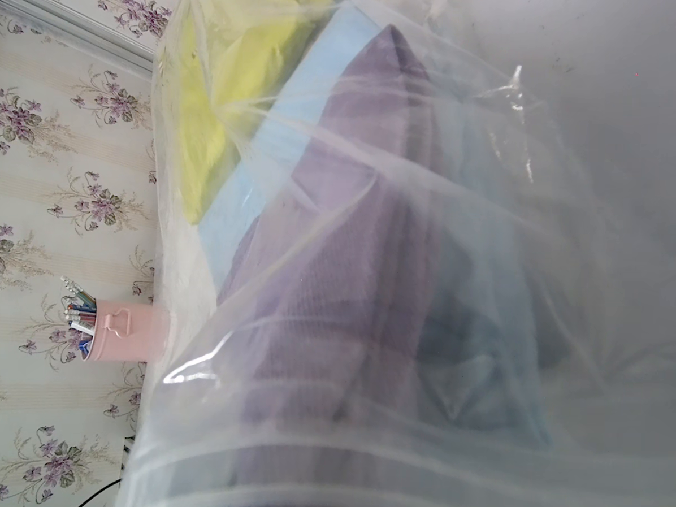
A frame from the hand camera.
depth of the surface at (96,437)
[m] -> 0.643
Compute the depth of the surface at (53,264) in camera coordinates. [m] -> 0.625
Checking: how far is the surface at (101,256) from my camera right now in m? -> 0.683
